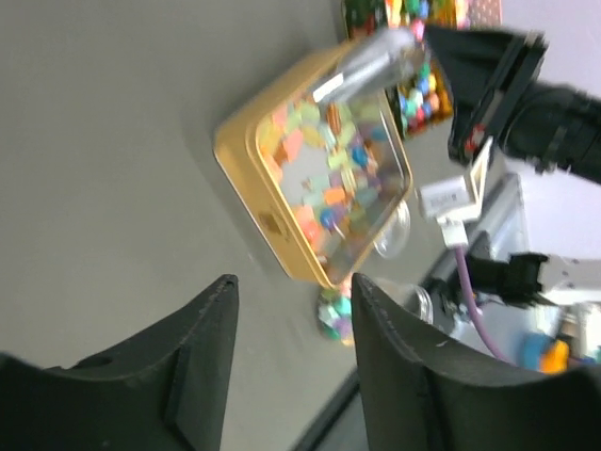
Distance of the spot at (237,430) from camera < 53 cm? Answer: Yes
Tell me the depth offset from the spot at (41,26) to the spot at (295,420). Answer in cm. Answer: Roughly 21.8 cm.
farther from camera: the spot at (109,165) or the spot at (157,427)? Answer: The farther one is the spot at (109,165).
Need to know if the spot at (530,449) is further from the camera than the spot at (200,30). Answer: No
What's the distance between the spot at (109,165) and the spot at (295,420) (cm)? Answer: 34.4 cm or so.
